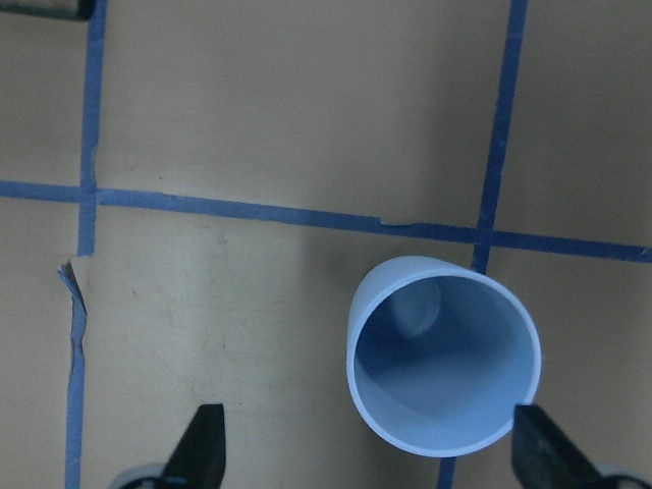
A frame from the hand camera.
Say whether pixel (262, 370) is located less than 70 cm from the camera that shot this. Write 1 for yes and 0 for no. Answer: 1
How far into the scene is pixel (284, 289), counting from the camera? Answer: Roughly 28.1 cm from the viewpoint.
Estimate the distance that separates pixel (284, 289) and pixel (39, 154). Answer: Best guess: 15.8 cm.
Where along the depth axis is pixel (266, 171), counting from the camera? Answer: The depth is 26.9 cm.
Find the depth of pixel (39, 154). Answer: Around 26.4 cm.
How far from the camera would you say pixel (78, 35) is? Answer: Around 25.4 cm.
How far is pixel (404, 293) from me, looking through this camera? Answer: Depth: 28.3 cm.
